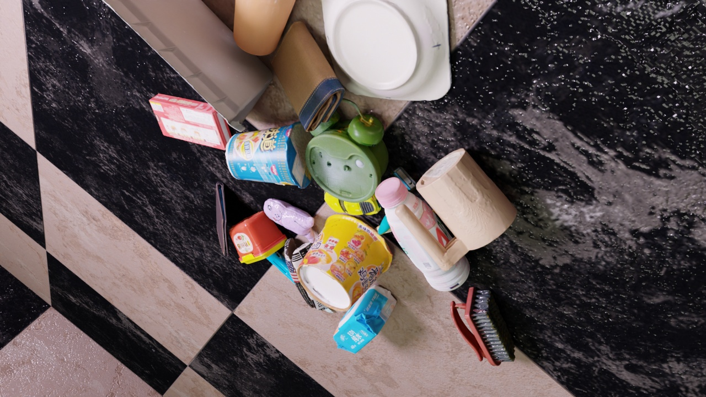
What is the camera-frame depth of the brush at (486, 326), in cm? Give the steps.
Opposite edges: (469, 287), (505, 361)
Real size across the line of sight ≈ 13.3 cm
Apparent size = √((505 - 469)² + (361 - 287)²) = 82 px
Focal length ≈ 510 px
Depth = focal length · real size / apparent size = 510 · 13.3 / 82 = 82.7 cm
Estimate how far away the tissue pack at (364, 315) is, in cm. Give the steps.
Opposite edges: (389, 291), (339, 348)
Real size across the line of sight ≈ 14.3 cm
Apparent size = √((389 - 339)² + (348 - 291)²) = 76 px
Depth = focal length · real size / apparent size = 510 · 14.3 / 76 = 96.0 cm
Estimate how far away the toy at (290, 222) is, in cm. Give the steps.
Opposite edges: (263, 203), (316, 234)
Real size across the line of sight ≈ 10.9 cm
Apparent size = √((316 - 263)² + (234 - 203)²) = 61 px
Depth = focal length · real size / apparent size = 510 · 10.9 / 61 = 91.1 cm
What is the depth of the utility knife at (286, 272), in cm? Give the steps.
Opposite edges: (272, 253), (327, 312)
Real size across the line of sight ≈ 16.7 cm
Apparent size = √((327 - 272)² + (312 - 253)²) = 81 px
Depth = focal length · real size / apparent size = 510 · 16.7 / 81 = 105.1 cm
